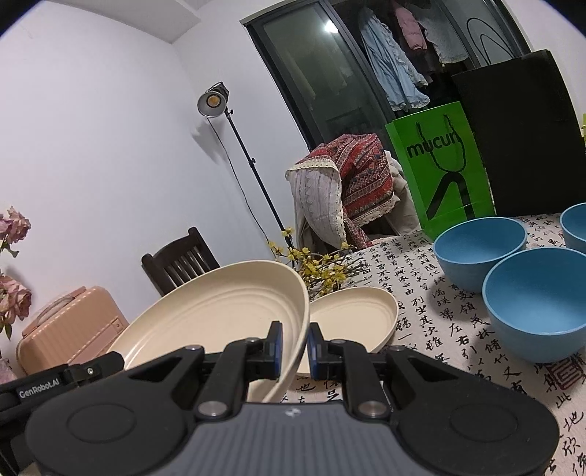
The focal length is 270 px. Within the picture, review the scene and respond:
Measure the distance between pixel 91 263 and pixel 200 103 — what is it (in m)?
1.276

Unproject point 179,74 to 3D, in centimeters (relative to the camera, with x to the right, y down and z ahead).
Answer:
(-91.2, -152.2, 164.0)

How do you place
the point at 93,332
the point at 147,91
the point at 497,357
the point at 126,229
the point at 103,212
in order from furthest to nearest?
the point at 147,91
the point at 126,229
the point at 103,212
the point at 93,332
the point at 497,357

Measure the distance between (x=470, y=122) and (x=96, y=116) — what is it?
1.386 meters

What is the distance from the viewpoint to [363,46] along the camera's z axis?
203.3 centimetres

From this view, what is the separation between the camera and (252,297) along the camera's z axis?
216 mm

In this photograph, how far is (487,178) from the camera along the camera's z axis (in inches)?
18.77

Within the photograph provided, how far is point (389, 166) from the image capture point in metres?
1.089

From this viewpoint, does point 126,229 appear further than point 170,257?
No

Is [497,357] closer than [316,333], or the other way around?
[316,333]

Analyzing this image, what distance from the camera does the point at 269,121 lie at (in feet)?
5.879

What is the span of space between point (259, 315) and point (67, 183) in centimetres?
97.7

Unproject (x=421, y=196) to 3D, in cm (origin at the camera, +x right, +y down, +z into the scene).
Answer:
(27.4, -14.7, 52.7)

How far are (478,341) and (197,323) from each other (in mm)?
311

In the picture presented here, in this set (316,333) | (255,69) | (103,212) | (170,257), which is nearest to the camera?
(316,333)

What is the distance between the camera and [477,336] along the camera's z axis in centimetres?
27.4

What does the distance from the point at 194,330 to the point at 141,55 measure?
203.0 cm

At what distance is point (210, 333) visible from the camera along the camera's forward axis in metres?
0.206

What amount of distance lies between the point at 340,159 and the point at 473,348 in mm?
958

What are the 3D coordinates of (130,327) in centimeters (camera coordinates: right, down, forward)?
(-15.5, 5.9, 22.0)

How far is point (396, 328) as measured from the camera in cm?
36.8

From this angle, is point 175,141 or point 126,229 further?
point 175,141

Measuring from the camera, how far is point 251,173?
1.867m
